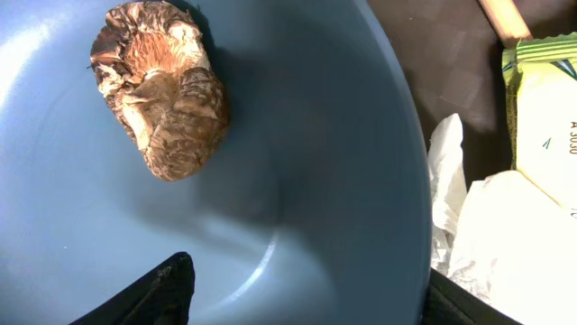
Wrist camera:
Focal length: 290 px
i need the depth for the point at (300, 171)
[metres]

about 0.102 m

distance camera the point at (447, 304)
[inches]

about 2.5 in

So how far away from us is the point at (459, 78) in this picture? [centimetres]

about 10.7 cm

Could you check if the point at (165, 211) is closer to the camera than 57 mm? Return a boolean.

false

